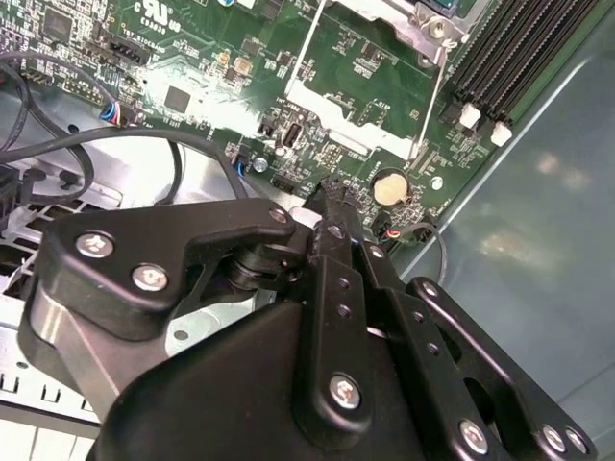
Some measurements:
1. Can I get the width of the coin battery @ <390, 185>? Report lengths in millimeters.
20mm
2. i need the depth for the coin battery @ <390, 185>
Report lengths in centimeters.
21.3cm
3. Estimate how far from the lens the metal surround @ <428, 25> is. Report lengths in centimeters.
16.9cm
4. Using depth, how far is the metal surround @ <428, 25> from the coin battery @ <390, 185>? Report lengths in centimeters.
8.1cm
